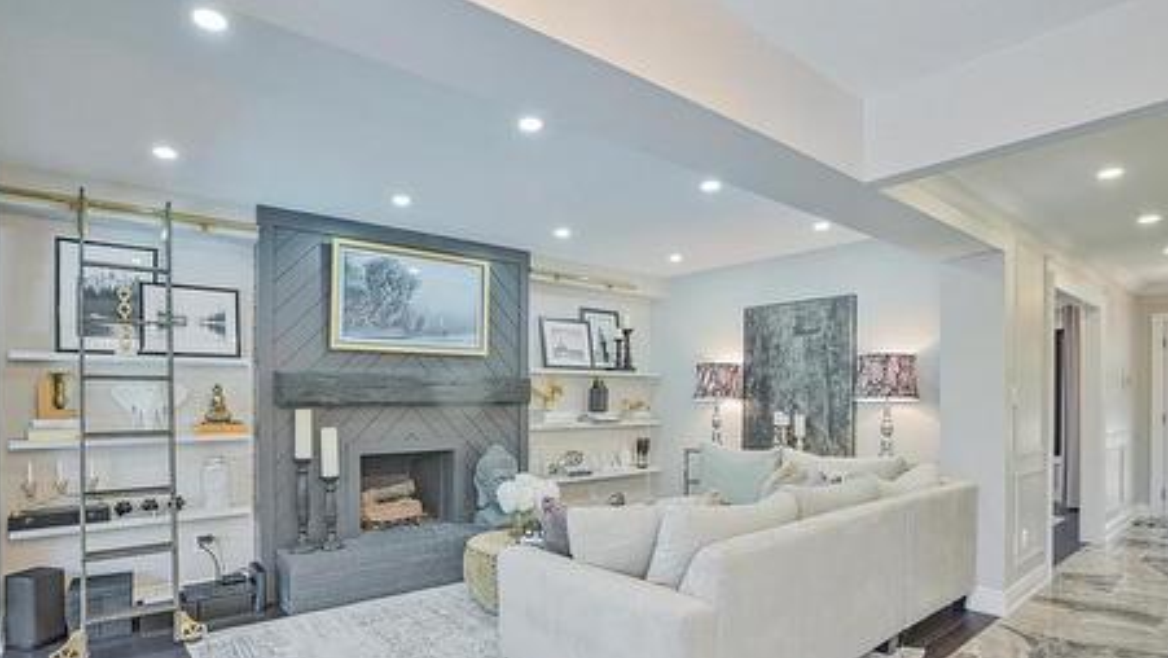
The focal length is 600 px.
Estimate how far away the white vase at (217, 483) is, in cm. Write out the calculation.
Endpoints: (215, 457), (215, 510)
Actual size ≈ 33.5 cm
Apparent size = 510 - 457 = 53 px
Distance = focal length × actual size / apparent size = 600 × 33.5 / 53 = 379.2 cm
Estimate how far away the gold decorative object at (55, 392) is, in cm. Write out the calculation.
Endpoints: (55, 370), (55, 420)
Actual size ≈ 27.3 cm
Apparent size = 420 - 370 = 50 px
Distance = focal length × actual size / apparent size = 600 × 27.3 / 50 = 327.6 cm
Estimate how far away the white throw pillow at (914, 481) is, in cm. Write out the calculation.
Endpoints: (882, 488), (938, 471)
Actual size ≈ 32.5 cm
Apparent size = √((938 - 882)² + (488 - 471)²) = 59 px
Distance = focal length × actual size / apparent size = 600 × 32.5 / 59 = 330.5 cm
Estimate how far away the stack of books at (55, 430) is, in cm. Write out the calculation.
Endpoints: (26, 431), (78, 431)
Actual size ≈ 28.1 cm
Apparent size = 78 - 26 = 52 px
Distance = focal length × actual size / apparent size = 600 × 28.1 / 52 = 324.2 cm
